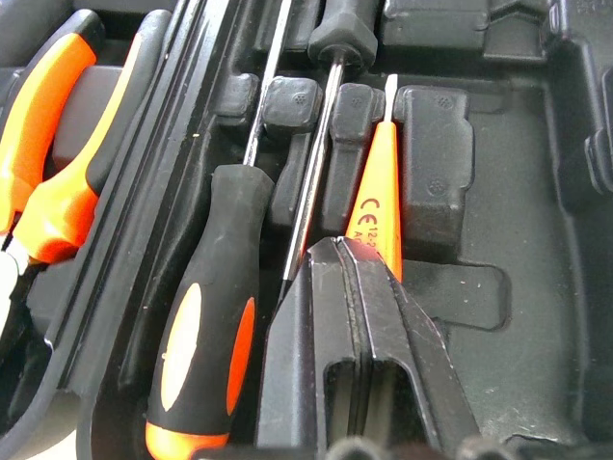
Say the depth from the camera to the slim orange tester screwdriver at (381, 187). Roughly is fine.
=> around 11 cm
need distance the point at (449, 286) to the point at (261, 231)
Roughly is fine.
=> around 6 cm
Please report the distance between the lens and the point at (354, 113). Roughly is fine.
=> around 12 cm
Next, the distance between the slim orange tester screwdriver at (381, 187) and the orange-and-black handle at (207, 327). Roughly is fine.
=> around 6 cm
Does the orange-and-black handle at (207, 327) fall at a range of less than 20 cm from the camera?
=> yep
